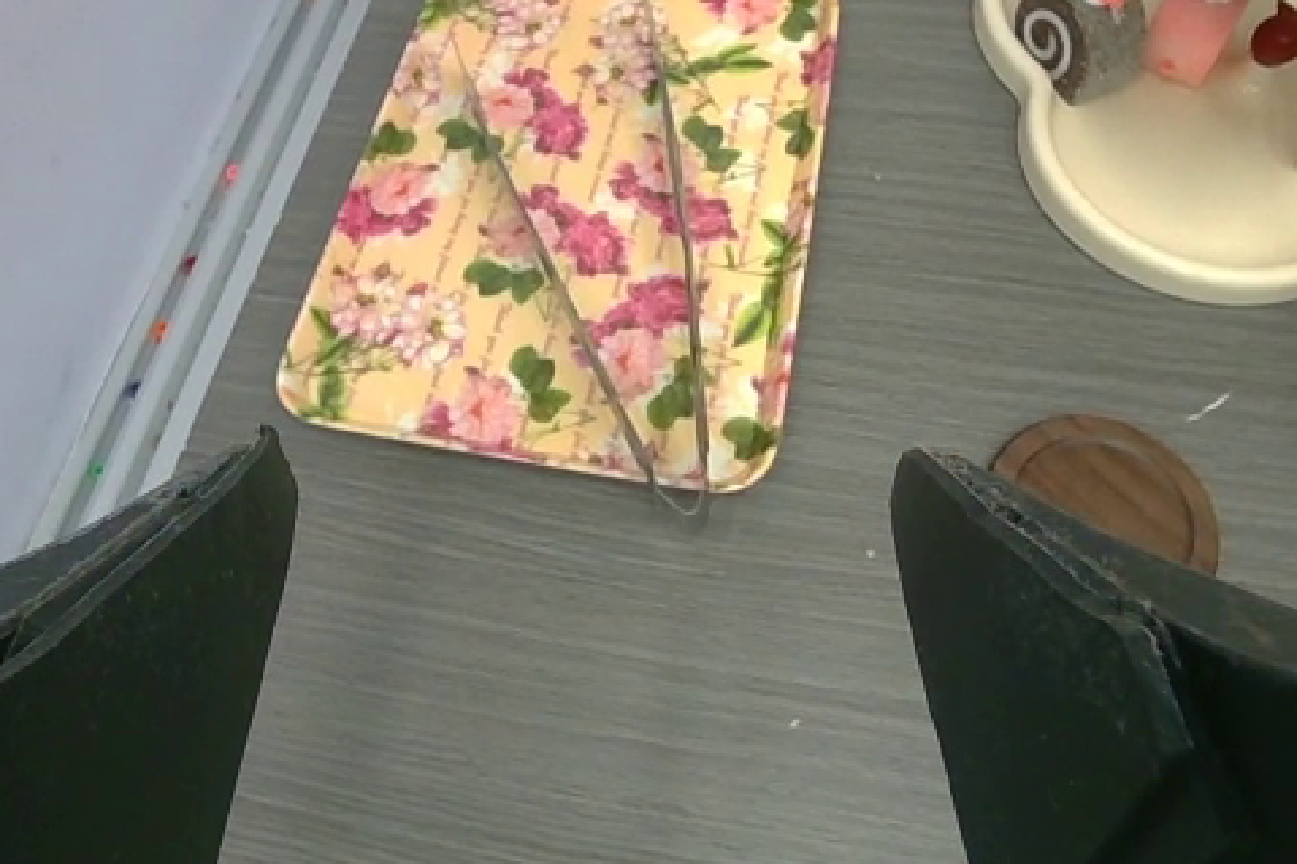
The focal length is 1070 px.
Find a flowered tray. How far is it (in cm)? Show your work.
Position in the image: (431, 337)
Edge pixels: (357, 170), (807, 239)
Apparent size = sqrt((807 - 357)^2 + (239 - 170)^2) = 455 px
Physical size ≈ 21.6 cm
Distance = focal length * physical size / apparent size = 1070 * 21.6 / 455 = 50.8 cm
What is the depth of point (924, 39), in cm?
54.9
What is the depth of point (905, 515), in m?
0.146
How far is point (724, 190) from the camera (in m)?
0.501
